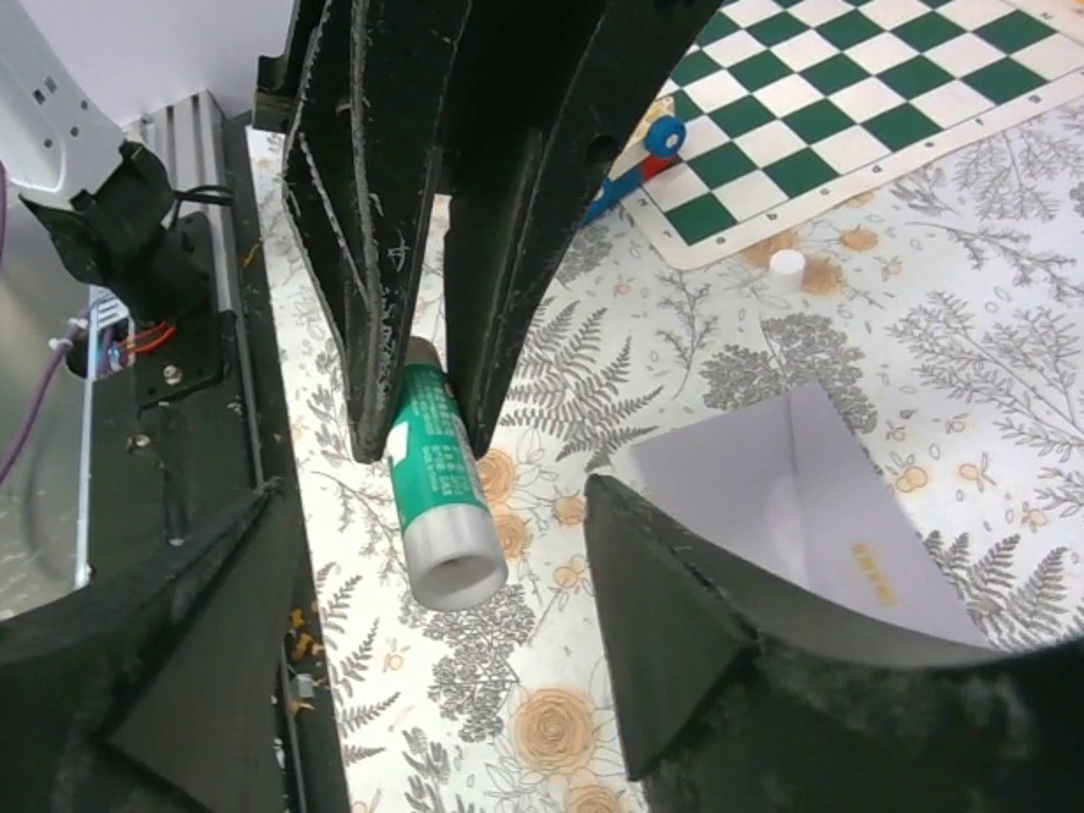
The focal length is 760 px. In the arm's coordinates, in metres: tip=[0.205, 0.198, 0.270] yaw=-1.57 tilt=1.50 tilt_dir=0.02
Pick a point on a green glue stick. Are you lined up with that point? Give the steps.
Green glue stick: pixel (454, 553)
Going straight down, the gripper lands at: (445, 502)
Offset right in the image ≈ 0.002 m
Offset up in the image ≈ -0.012 m
Image right, in the arm's axes = (cos(yaw), sin(yaw)) = (cos(-1.57), sin(-1.57)) = (0.001, -1.000)
Image up, in the arm's axes = (-sin(yaw), cos(yaw)) = (1.000, 0.001)
Move = offset right × image right + offset up × image up = 0.002 × (0.001, -1.000) + (-0.012) × (1.000, 0.001) = (-0.012, -0.002) m
Goal = tip + move = (0.205, 0.198) + (-0.012, -0.002) = (0.193, 0.196) m
Length of the move = √((-0.012)² + (-0.002)²) = 0.012 m
Lined up (within 0.02 m)? 0.012 < 0.02, so yes
